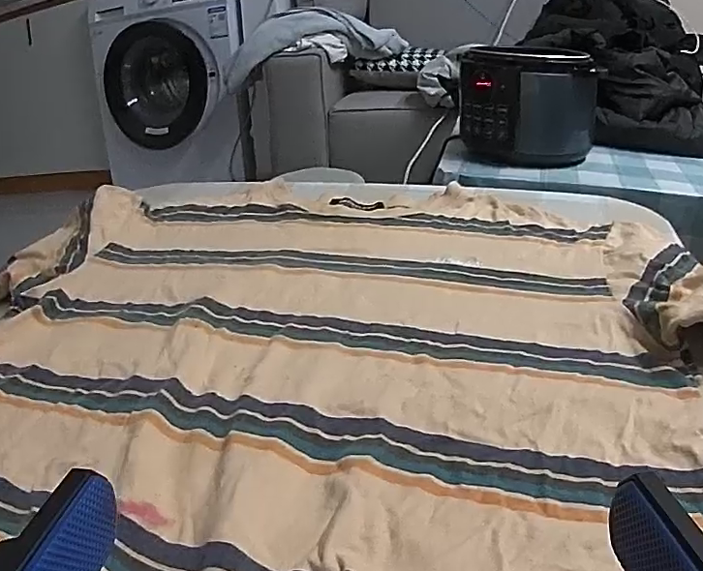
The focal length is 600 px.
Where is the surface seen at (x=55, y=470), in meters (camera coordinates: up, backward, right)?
(-0.102, -0.291, -0.166)

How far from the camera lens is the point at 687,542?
2.95 inches

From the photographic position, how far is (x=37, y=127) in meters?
2.531

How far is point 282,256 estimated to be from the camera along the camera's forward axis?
0.523 meters

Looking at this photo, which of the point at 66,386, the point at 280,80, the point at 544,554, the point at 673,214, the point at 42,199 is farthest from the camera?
the point at 42,199

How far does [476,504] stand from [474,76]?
102.8cm

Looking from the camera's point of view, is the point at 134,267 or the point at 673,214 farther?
the point at 673,214

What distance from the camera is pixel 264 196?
0.657 meters

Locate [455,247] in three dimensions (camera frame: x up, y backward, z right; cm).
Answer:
(3.5, -53.0, 9.4)

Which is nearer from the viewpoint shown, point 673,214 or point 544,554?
point 544,554

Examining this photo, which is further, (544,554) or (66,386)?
(66,386)

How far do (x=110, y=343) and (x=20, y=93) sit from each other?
271.0 centimetres

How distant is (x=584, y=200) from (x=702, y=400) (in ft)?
1.159

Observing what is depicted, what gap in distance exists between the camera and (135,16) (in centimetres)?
204.7

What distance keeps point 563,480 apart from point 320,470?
0.125 meters

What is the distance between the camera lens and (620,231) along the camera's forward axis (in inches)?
21.39

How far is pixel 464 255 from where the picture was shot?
510mm

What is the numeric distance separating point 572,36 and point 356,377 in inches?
55.75

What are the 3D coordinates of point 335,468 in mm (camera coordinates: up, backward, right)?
(-94, -295, -8)

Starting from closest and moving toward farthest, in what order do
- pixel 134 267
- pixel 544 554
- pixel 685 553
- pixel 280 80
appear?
pixel 685 553 → pixel 544 554 → pixel 134 267 → pixel 280 80

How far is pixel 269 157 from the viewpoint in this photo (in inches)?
83.82

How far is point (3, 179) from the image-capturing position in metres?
2.741

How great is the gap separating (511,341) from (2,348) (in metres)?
0.381
